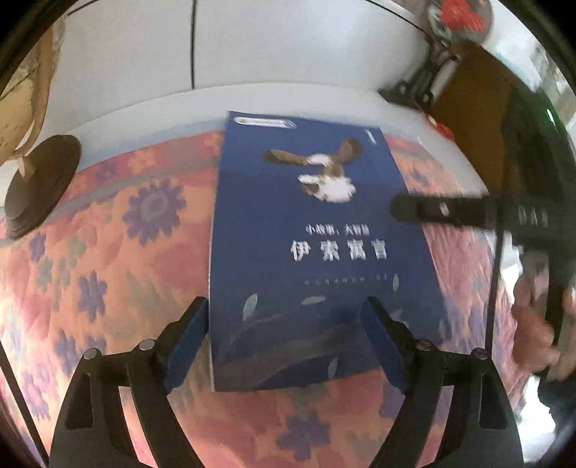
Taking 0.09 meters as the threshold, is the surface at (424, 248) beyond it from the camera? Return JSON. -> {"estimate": true}
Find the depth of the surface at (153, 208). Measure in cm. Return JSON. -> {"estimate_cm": 12.9}
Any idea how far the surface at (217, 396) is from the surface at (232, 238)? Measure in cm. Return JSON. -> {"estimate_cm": 9.1}
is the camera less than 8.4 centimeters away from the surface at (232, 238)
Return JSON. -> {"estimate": false}
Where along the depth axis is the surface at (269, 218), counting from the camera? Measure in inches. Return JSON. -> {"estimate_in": 5.5}
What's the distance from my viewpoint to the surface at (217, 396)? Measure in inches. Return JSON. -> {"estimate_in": 3.5}
